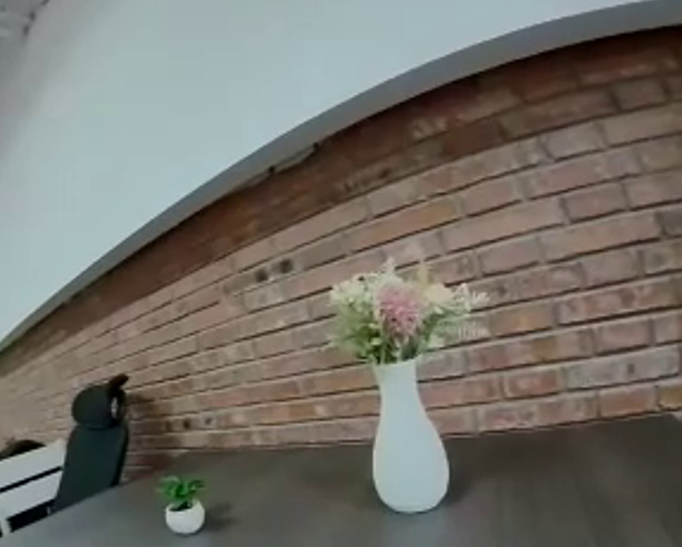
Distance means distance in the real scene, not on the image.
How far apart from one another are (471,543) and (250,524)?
12.23 inches

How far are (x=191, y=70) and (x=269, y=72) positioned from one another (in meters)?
0.235

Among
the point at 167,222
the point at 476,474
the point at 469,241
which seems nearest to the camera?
the point at 476,474

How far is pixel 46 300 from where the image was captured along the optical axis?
3.507 ft

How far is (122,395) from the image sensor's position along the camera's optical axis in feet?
3.002

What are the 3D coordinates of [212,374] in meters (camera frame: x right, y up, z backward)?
(-0.347, -0.273, -0.927)

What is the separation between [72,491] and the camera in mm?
746

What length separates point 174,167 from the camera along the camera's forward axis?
0.855m

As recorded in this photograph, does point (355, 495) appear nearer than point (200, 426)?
Yes

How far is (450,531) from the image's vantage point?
369mm

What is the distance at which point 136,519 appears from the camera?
46.7 centimetres

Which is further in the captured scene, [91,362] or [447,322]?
[91,362]

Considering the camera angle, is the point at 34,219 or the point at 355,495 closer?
the point at 355,495

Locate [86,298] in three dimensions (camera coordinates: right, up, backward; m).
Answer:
(-0.949, -0.044, -1.154)

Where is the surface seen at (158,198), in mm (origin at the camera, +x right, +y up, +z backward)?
(-449, 216, -870)

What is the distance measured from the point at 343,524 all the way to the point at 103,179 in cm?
110.2

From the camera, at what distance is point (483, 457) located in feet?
1.892

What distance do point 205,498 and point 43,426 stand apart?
1.465m

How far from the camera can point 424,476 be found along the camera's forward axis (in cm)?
43.0

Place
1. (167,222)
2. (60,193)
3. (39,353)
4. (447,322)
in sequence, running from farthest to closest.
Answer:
(39,353) > (60,193) > (167,222) > (447,322)

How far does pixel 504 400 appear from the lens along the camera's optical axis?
69.7 cm

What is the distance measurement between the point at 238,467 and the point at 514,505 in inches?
22.78

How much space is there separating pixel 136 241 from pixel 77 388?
787 millimetres
